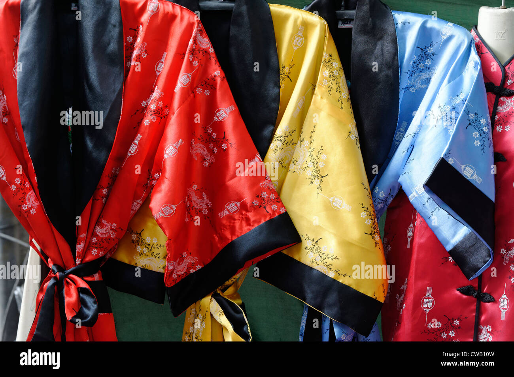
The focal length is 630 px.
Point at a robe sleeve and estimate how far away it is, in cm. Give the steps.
Location: (211, 187)
Opposite edges: (199, 21), (219, 286)
Span in the image = √((219 − 199)² + (286 − 21)²) = 266 px
Real span ≈ 50.3 cm
Distance = focal length × real span ÷ span in the image = 630 × 50.3 ÷ 266 = 119.1 cm
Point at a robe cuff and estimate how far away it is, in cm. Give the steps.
Location: (234, 261)
Opposite edges: (170, 303), (292, 223)
Span in the image = √((292 − 170)² + (303 − 223)²) = 146 px
Real span ≈ 27.5 cm
Distance = focal length × real span ÷ span in the image = 630 × 27.5 ÷ 146 = 118.7 cm
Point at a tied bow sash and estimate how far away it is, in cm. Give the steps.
Location: (66, 301)
Opposite edges: (39, 340), (97, 259)
Span in the image = √((97 − 39)² + (340 − 259)²) = 100 px
Real span ≈ 18.7 cm
Distance = focal length × real span ÷ span in the image = 630 × 18.7 ÷ 100 = 117.8 cm
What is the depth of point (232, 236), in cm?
118.4
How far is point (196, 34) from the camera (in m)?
1.183
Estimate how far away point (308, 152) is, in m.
1.212
